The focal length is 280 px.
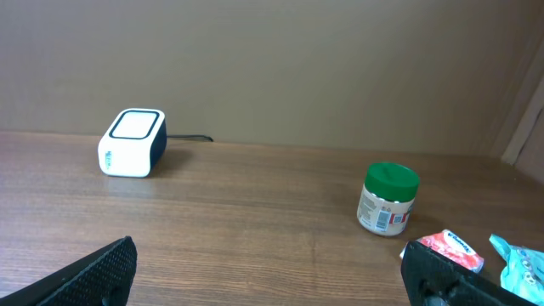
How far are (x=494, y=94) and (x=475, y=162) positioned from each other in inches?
5.81

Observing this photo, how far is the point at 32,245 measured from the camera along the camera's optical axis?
0.329 metres

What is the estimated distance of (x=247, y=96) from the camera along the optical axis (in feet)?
1.920

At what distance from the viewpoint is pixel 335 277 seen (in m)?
0.309

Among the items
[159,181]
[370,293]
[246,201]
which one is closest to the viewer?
[370,293]

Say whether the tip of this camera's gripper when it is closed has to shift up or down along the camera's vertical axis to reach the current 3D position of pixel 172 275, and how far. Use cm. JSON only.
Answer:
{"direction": "down", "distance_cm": 10.1}

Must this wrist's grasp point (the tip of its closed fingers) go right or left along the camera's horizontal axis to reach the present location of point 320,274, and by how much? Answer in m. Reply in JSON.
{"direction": "right", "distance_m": 0.058}

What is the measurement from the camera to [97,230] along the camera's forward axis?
35.6 centimetres

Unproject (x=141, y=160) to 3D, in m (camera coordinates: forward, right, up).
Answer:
(0.462, -0.215, -0.014)

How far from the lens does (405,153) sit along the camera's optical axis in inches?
24.51

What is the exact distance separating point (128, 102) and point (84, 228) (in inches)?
12.69

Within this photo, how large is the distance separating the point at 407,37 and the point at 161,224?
54.3 centimetres

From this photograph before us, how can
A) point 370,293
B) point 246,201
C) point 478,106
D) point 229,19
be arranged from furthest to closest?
point 478,106 > point 229,19 > point 246,201 > point 370,293

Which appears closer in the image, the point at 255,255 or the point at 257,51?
the point at 255,255

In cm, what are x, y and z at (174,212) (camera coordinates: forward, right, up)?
(39.9, -13.7, -8.7)

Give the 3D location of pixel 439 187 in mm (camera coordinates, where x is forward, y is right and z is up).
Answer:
(497, 310, -64)

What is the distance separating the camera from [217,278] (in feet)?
0.986

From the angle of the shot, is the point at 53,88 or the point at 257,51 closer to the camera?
the point at 257,51

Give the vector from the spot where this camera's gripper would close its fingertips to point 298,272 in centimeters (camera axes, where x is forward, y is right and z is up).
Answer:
(21.8, 3.4, -10.2)

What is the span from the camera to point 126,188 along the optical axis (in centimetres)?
44.7

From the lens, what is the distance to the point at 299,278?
0.306 m

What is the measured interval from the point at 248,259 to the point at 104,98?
1.619 feet

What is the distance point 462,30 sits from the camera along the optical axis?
1.699 ft

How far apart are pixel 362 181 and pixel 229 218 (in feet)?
0.834

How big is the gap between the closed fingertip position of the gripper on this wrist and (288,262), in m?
0.251

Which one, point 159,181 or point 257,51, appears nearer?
point 159,181

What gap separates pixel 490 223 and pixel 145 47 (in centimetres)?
67.4
